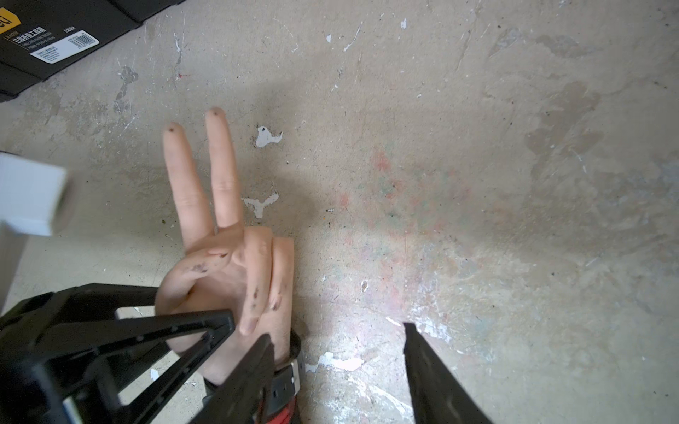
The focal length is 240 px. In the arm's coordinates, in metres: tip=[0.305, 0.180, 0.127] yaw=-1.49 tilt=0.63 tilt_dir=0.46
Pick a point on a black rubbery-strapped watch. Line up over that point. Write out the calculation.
Black rubbery-strapped watch: at (286, 376)
Going straight down, the gripper lands at: (375, 289)
Error right in the image ≈ -0.064 m
Error up in the image ≈ -0.057 m
Image right, in the arm's axes = (cos(yaw), sin(yaw)) = (cos(-1.49), sin(-1.49)) = (0.081, -0.997)
Image up, in the arm's axes = (-sin(yaw), cos(yaw)) = (0.997, 0.081)
Move = error right * image right + error up * image up = -0.064 * (0.081, -0.997) + (-0.057) * (0.997, 0.081) = (-0.062, 0.059) m
New position = tip + move = (0.305, 0.180) + (-0.062, 0.059) = (0.243, 0.239) m
Length of the move = sqrt((-0.062)^2 + 0.059^2) = 0.086 m
Lined up before moving (within 0.02 m)? 0.086 >= 0.02, so no
